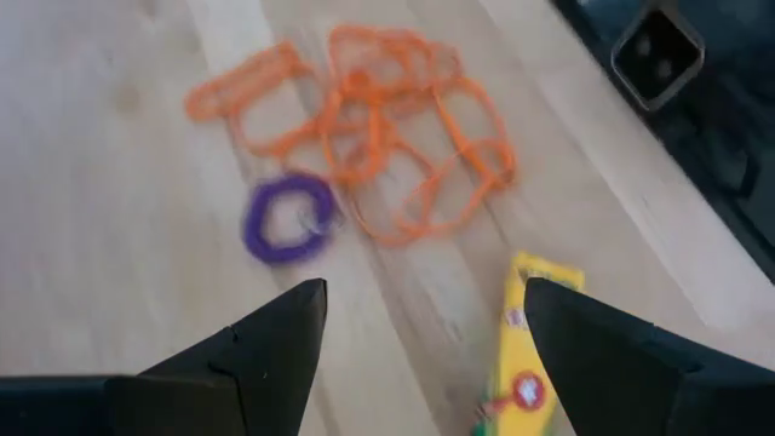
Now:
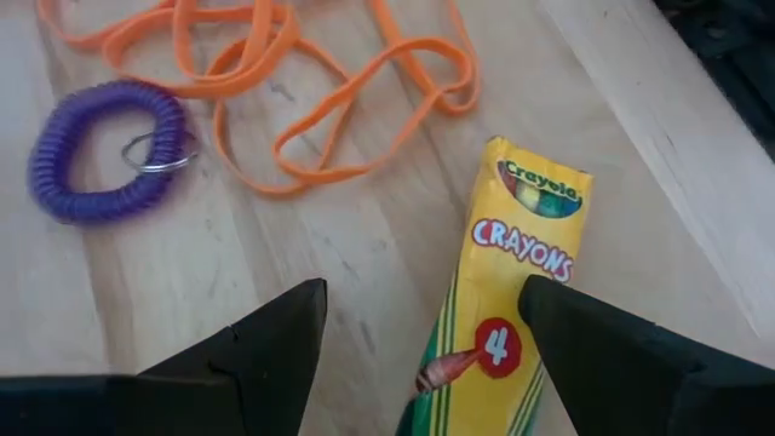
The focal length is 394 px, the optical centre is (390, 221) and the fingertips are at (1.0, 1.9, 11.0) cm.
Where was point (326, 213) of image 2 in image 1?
[424, 254]
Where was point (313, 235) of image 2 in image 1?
[417, 268]
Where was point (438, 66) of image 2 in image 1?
[491, 158]
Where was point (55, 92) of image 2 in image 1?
[245, 181]
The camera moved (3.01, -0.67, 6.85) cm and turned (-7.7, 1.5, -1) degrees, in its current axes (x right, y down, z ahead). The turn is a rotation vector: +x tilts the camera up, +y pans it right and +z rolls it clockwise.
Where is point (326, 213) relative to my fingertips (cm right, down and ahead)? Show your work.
Match in image 1: (424, 254)
Lens distortion: small
Corrected for the turn = (424, 254) rotated by (7.7, -1.5, 1) degrees = (413, 201)
Shift in x = 413 - 326 = 87 px
Pixels from centre = 413 - 390 = 23 px
Depth = (focal length × move right - pixels from centre × move ahead) / shift = (394 × 3.01 - 23 × 6.85) / 87 = (1185.94 - 157.55) / 87 = 1028.39 / 87 = 11.8 cm
Right of the camera = (x - centre x) × depth / focal length = (326 - 390) × 11.8 / 394 = -1.9 cm
Down from the camera = (y - centre y) × depth / focal length = (213 - 221) × 11.8 / 394 = -0.2 cm
From the fingertips = (right, down, depth) - fingertips = (-1.9, -0.2, 11.8) - (1.0, 1.9, 11.0) = (-2.9, -2.1, 0.8) cm
If I closed now, would that point be between the fingertips? no
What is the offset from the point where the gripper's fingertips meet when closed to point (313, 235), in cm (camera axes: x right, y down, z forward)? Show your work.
Match in image 1: (417, 268)
Lens distortion: small
Corrected for the turn = (417, 268) rotated by (7.7, -1.5, 1) degrees = (406, 215)
Shift in x = 406 - 313 = 93 px
Pixels from centre = 406 - 390 = 16 px
Depth = (focal length × move right - pixels from centre × move ahead) / shift = (394 × 3.01 - 16 × 6.85) / 93 = (1185.94 - 109.6) / 93 = 1076.34 / 93 = 11.6 cm
Right of the camera = (x - centre x) × depth / focal length = (313 - 390) × 11.6 / 394 = -2.3 cm
Down from the camera = (y - centre y) × depth / focal length = (235 - 221) × 11.6 / 394 = 0.4 cm
From the fingertips = (right, down, depth) - fingertips = (-2.3, 0.4, 11.6) - (1.0, 1.9, 11.0) = (-3.3, -1.5, 0.6) cm
If I closed now, would that point be between the fingertips? maybe
